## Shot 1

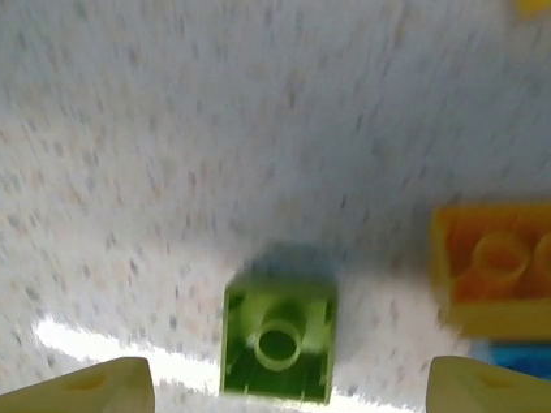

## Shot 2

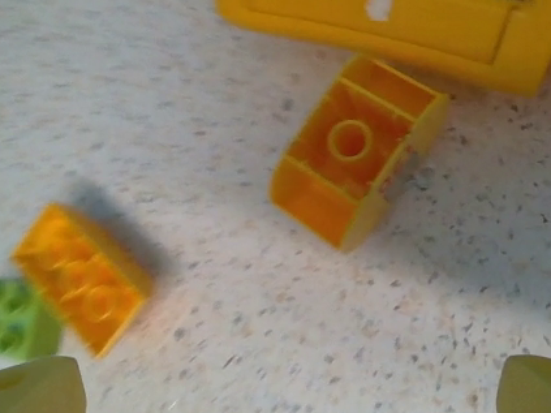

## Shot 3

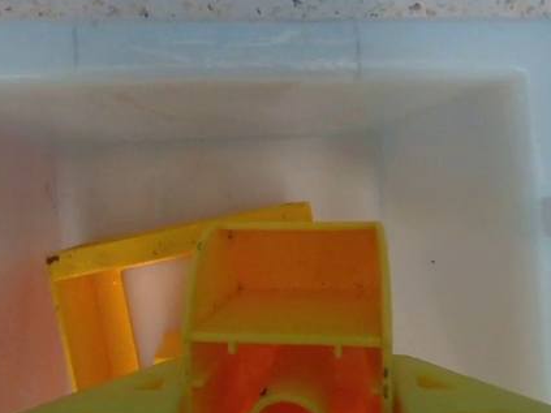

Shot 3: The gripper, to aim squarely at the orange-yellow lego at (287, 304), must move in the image up.
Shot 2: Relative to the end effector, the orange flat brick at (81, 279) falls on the left.
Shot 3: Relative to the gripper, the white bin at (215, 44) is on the left.
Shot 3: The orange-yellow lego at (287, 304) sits 90 mm from the camera.
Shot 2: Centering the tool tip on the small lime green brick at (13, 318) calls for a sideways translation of 116 mm left.
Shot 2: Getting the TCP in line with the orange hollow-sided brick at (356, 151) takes 22 mm right and 12 mm up.
